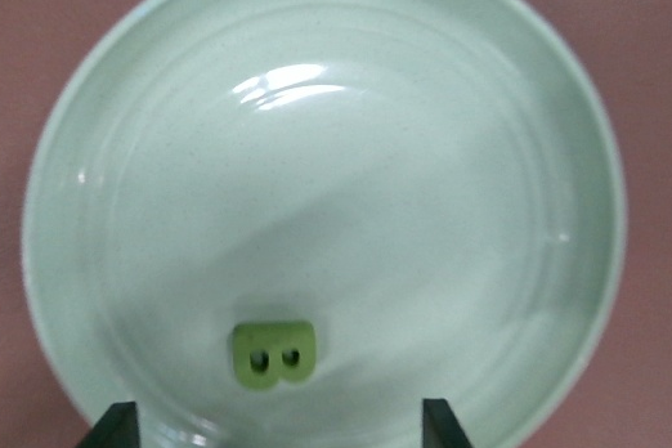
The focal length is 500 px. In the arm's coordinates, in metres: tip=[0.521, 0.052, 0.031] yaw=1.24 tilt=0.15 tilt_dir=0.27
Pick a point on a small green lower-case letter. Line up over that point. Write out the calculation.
Small green lower-case letter: at (272, 352)
Where the gripper would land: (278, 374)
Error right in the image: about -0.001 m
Error up in the image: about 0.010 m
Image right, in the arm's axes = (cos(yaw), sin(yaw)) = (cos(1.24), sin(1.24)) = (0.325, 0.946)
Image up, in the arm's axes = (-sin(yaw), cos(yaw)) = (-0.946, 0.325)
Move = error right * image right + error up * image up = -0.001 * (0.325, 0.946) + 0.010 * (-0.946, 0.325) = (-0.010, 0.002) m
Goal = tip + move = (0.521, 0.052) + (-0.010, 0.002) = (0.511, 0.054) m
Length of the move = sqrt((-0.010)^2 + 0.002^2) = 0.010 m
Already lined up (within 0.02 m)? 0.010 < 0.02, so yes
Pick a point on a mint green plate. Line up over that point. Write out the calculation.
Mint green plate: at (334, 133)
Where the gripper would land: (278, 374)
Error right in the image: about 0.022 m
Error up in the image: about 0.088 m
Image right, in the arm's axes = (cos(yaw), sin(yaw)) = (cos(1.24), sin(1.24)) = (0.325, 0.946)
Image up, in the arm's axes = (-sin(yaw), cos(yaw)) = (-0.946, 0.325)
Move = error right * image right + error up * image up = 0.022 * (0.325, 0.946) + 0.088 * (-0.946, 0.325) = (-0.076, 0.049) m
Goal = tip + move = (0.521, 0.052) + (-0.076, 0.049) = (0.445, 0.101) m
Length of the move = sqrt((-0.076)^2 + 0.049^2) = 0.090 m
Already lined up (within 0.02 m)? 0.090 >= 0.02, so no
